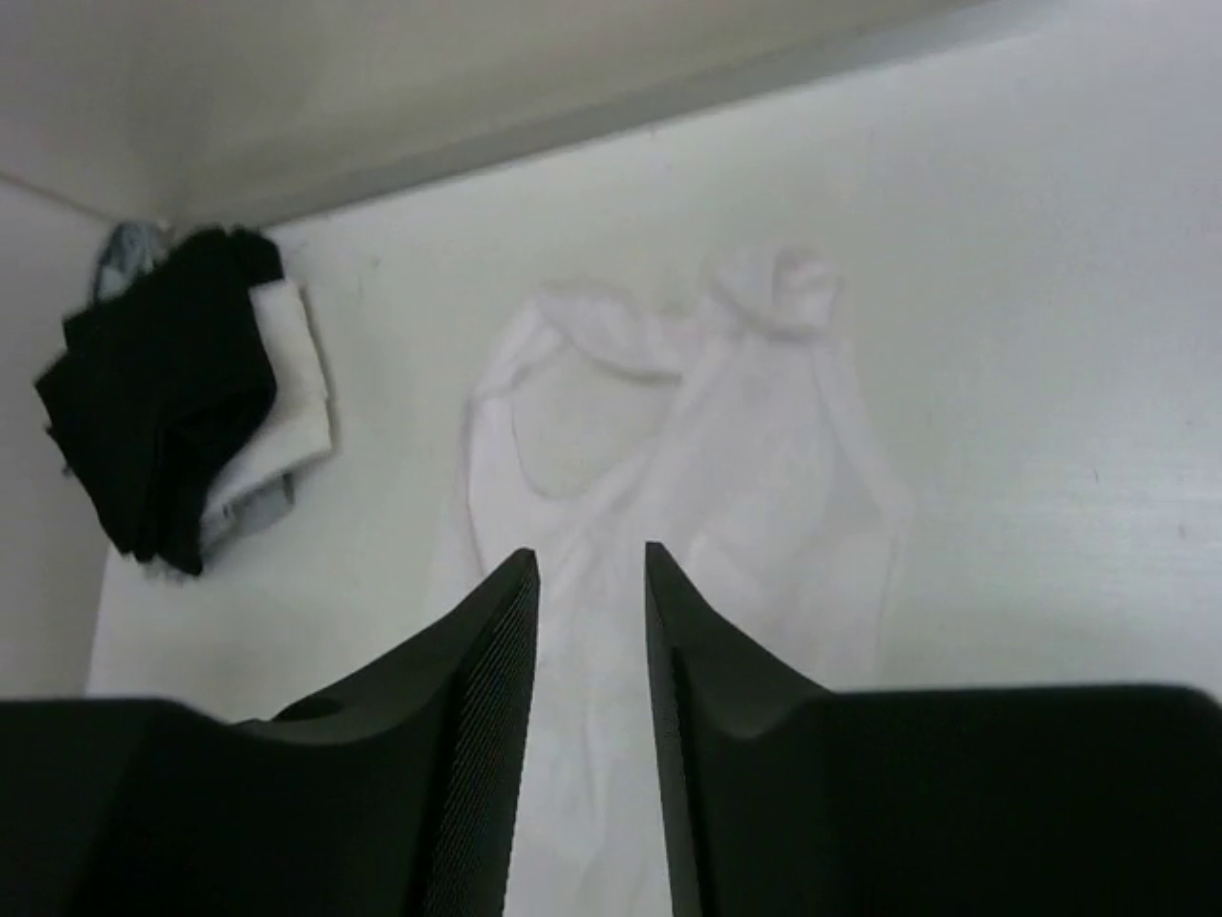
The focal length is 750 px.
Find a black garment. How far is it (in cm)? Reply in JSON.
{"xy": [159, 390], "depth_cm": 45.5}
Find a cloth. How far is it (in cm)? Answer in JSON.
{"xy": [760, 482], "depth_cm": 33.4}
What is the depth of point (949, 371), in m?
0.300
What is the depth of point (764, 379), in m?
0.340
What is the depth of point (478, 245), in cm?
44.6
